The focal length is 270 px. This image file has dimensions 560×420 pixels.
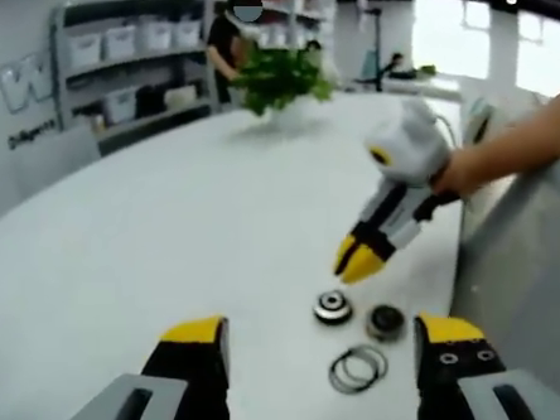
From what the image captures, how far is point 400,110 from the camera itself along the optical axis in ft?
3.877

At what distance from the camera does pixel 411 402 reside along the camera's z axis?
0.577ft

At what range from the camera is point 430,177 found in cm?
23.7

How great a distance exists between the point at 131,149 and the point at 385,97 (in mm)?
1494

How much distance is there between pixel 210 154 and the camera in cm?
78.6

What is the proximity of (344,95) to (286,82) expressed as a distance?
0.970 m

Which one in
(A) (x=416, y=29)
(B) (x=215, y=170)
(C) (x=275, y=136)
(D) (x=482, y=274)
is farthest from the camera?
(A) (x=416, y=29)

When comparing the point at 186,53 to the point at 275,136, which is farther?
the point at 186,53

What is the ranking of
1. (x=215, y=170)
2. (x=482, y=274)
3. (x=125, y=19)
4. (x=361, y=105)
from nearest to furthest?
1. (x=482, y=274)
2. (x=215, y=170)
3. (x=361, y=105)
4. (x=125, y=19)

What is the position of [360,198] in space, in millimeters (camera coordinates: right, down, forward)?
(150, -21, 487)

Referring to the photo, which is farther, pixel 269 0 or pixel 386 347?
pixel 269 0

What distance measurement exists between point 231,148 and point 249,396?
718mm

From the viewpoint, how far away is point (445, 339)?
0.248 ft

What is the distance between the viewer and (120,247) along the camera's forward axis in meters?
0.421

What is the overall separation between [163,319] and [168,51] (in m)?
2.213

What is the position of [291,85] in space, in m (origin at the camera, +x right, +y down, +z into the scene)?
(0.031, -0.400, 0.797)

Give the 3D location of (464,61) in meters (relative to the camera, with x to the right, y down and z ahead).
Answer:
(3.074, -2.533, 3.237)

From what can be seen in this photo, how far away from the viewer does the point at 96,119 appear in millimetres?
1667

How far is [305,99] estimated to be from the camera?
868mm

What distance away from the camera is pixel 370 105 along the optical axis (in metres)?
1.288

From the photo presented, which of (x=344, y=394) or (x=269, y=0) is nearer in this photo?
(x=344, y=394)

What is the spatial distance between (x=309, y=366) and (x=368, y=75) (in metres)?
2.169

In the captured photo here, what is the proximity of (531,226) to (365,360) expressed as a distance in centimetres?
23.9
